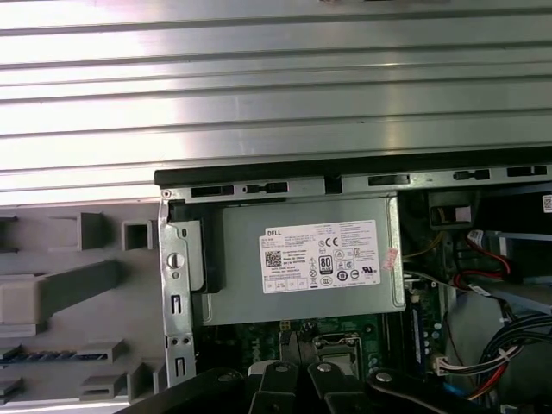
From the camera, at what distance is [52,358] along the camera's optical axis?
35.3 centimetres

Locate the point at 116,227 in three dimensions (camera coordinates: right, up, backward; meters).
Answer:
(-0.173, -0.017, -0.373)

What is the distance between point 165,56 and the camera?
38.4 cm

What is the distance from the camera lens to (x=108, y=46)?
1.257 ft

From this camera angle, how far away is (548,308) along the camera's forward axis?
0.236 metres

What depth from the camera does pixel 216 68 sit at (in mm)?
385

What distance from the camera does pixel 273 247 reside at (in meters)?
0.224

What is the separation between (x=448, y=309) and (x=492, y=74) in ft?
0.896

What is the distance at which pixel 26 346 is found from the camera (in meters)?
0.365

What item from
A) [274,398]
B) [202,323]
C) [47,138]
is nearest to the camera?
[274,398]

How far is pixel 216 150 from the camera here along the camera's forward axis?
15.06 inches

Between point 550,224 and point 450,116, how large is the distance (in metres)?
0.192

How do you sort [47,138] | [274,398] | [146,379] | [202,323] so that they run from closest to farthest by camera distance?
1. [274,398]
2. [202,323]
3. [146,379]
4. [47,138]

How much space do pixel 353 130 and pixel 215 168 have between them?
223 millimetres

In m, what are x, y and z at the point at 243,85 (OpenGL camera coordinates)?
(-0.035, 0.142, -0.385)

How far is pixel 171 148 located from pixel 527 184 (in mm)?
330

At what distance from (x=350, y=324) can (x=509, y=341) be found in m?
0.146

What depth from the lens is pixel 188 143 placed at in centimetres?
38.2

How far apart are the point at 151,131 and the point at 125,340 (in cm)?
23.1

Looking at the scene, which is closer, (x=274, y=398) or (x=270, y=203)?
(x=274, y=398)

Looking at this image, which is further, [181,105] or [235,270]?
[181,105]

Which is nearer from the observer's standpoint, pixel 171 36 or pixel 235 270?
pixel 235 270

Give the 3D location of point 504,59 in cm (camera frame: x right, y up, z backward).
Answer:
(26.7, 17.6, -39.1)
